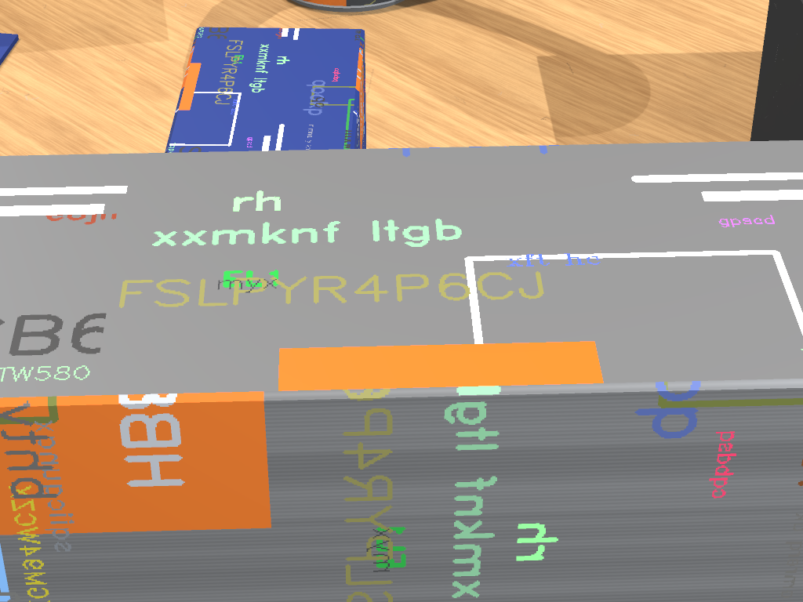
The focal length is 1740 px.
Prompt: How far off is the surface at 749,77 from whoever took this picture?
Response: The camera is 724 mm from the surface at 749,77.

Prompt: At what distance from the camera does the surface at 401,521 appear?
Response: Somewhere near 221 mm.

Prompt: dist the surface at 193,536 to the surface at 378,100?
Response: Estimated: 500 mm.

Prompt: what is distance of the surface at 434,297 to the camera
Response: The surface at 434,297 sits about 224 mm away.

